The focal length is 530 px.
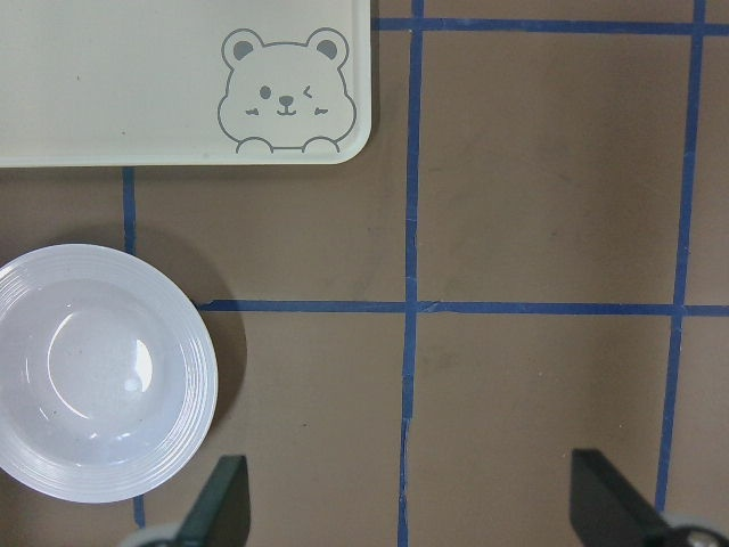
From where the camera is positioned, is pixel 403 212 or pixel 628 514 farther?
pixel 403 212

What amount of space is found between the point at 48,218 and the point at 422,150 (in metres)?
0.329

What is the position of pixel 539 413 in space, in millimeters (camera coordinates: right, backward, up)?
(153, -481, -131)

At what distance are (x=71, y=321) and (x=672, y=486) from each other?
0.567 metres

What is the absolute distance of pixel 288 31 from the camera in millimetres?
435

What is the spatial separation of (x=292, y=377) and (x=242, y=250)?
0.403 ft

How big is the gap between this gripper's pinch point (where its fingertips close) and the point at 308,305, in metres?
0.316

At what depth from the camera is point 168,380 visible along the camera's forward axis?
1.516 feet

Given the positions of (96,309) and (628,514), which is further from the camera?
(96,309)

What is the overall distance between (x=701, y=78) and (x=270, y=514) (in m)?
0.544

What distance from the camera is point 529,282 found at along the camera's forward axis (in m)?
0.467

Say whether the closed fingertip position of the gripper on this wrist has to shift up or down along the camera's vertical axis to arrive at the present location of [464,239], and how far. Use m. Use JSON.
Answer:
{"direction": "up", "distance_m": 0.086}

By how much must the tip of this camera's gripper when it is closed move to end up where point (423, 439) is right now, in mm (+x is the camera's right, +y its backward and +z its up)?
(37, -323, -95)

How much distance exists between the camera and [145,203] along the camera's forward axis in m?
0.455

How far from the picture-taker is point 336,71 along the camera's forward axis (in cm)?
43.9

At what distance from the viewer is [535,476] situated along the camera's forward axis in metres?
0.488

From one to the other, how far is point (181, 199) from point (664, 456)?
1.628 ft

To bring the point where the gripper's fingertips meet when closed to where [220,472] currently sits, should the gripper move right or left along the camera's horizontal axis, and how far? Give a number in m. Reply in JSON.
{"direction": "left", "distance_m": 0.049}

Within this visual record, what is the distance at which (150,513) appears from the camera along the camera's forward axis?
1.606 ft

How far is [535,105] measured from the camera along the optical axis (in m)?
0.448

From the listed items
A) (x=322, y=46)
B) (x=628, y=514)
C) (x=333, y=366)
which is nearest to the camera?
(x=628, y=514)

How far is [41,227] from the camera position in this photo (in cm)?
45.6

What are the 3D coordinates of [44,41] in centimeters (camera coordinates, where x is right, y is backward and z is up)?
(-27.1, -43.4, 19.0)

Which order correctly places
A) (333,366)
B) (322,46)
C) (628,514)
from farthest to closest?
(333,366) > (322,46) > (628,514)

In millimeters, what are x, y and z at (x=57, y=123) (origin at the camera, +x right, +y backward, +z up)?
(-265, -442, 123)

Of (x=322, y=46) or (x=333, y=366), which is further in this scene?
(x=333, y=366)

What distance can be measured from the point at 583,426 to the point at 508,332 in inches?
4.51
